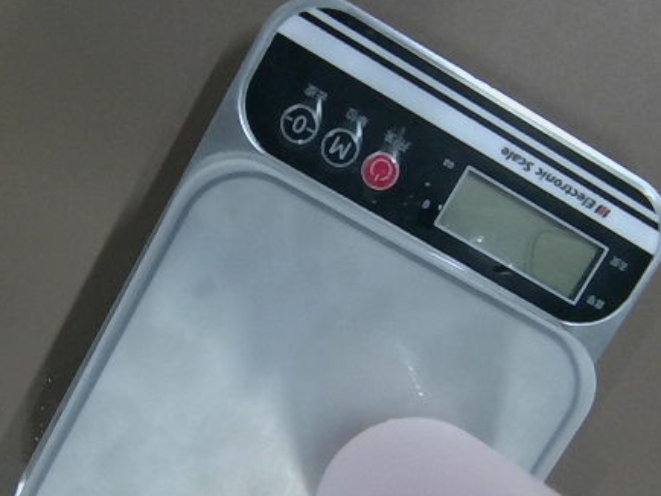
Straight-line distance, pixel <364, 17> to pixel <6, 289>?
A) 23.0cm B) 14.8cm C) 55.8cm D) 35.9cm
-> B)
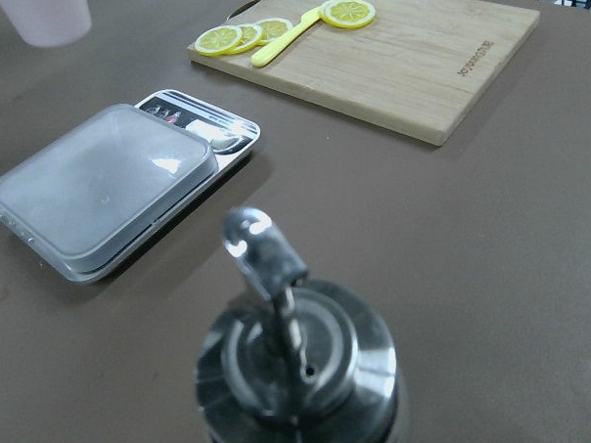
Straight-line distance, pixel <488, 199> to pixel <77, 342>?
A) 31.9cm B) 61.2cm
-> A)
